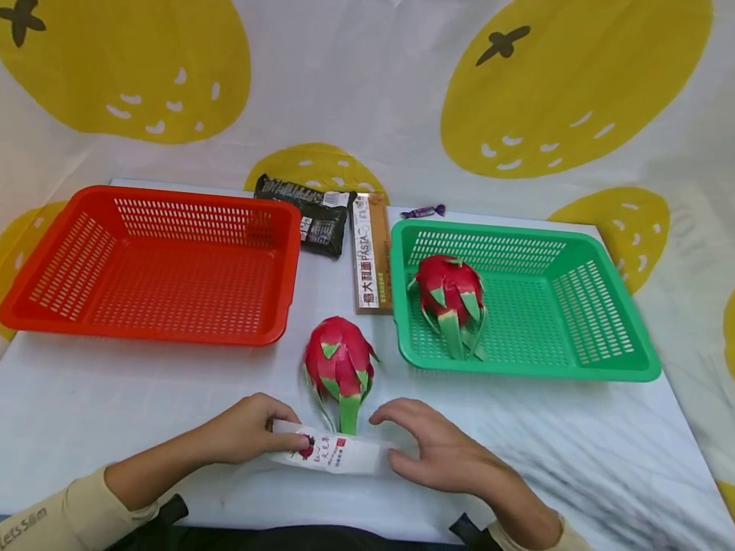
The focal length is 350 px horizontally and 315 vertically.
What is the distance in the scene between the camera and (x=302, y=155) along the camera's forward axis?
64.9 cm

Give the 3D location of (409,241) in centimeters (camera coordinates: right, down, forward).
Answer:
(6.8, -6.4, 59.7)

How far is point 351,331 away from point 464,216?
0.42 metres

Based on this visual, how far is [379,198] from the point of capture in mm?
711

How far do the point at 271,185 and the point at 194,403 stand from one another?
0.43 meters

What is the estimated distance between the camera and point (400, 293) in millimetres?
497

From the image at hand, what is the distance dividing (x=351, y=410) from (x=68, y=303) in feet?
1.43

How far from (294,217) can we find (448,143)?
0.30 metres

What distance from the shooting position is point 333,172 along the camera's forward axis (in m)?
0.68

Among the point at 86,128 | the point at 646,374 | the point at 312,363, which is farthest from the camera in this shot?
the point at 86,128

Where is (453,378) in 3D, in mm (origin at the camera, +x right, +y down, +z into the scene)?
(129, 173, 555)

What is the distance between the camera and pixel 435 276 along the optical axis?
21.51 inches

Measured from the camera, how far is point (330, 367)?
0.44 meters

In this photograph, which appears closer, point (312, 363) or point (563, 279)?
point (312, 363)

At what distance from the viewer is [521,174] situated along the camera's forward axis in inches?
26.85

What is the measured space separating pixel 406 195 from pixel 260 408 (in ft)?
1.71

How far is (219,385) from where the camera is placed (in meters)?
0.49

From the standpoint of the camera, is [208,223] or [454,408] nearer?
[454,408]

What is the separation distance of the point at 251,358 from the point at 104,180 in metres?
0.51

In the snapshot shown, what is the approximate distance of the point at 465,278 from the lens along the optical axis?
0.54 metres

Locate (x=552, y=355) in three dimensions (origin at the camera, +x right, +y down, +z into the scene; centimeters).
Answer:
(29.6, 14.3, 60.6)

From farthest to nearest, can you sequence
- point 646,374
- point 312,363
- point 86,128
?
point 86,128
point 646,374
point 312,363
